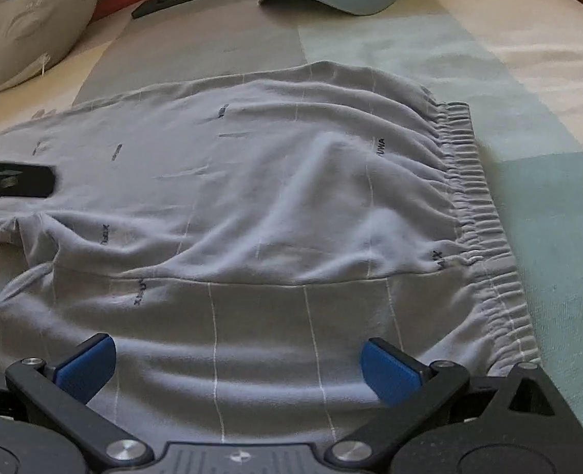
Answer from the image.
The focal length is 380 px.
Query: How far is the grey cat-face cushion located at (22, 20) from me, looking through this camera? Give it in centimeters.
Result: 40.7
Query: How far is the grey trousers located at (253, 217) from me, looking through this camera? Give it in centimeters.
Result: 19.6
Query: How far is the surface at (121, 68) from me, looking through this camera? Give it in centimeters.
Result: 36.6
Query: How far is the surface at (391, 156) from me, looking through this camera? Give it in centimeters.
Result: 20.6
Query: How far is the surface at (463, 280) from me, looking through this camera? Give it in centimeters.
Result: 15.2
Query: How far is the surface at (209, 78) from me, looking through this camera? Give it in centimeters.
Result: 29.8
